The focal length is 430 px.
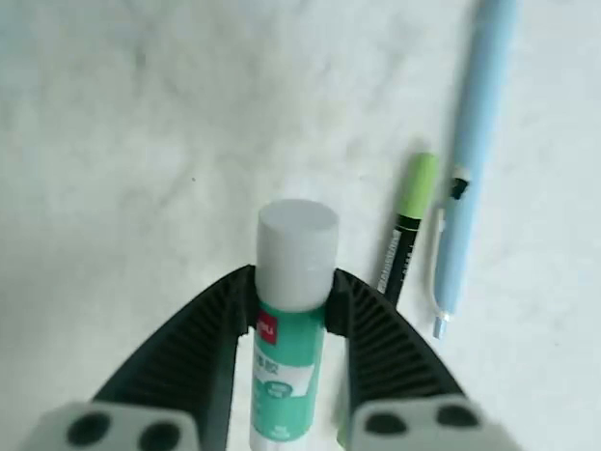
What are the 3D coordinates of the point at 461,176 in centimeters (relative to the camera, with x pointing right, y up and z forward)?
(6.7, 2.1, 18.1)

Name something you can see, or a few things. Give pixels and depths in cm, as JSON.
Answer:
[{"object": "green pen", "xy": [406, 224], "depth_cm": 18.4}, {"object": "blue pen", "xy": [469, 156], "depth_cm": 17.9}, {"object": "glue stick", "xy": [297, 245], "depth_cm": 11.7}]

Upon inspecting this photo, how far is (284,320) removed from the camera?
0.13 meters

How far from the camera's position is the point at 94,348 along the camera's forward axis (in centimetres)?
19.5

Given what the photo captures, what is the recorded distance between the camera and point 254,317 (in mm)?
129

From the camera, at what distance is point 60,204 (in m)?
0.18

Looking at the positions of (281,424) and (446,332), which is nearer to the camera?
(281,424)

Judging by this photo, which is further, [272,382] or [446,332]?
[446,332]

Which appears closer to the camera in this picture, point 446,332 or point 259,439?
point 259,439

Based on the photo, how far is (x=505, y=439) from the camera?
0.07m

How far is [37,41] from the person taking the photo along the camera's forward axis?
16.0cm

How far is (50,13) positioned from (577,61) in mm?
201

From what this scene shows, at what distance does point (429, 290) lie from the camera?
199mm

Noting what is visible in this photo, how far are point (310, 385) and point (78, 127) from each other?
5.09 inches

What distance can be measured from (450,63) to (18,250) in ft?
0.63

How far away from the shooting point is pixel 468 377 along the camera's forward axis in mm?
209

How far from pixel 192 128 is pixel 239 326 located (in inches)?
3.48

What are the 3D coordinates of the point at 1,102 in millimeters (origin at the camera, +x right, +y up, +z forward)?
(-112, 46, 165)
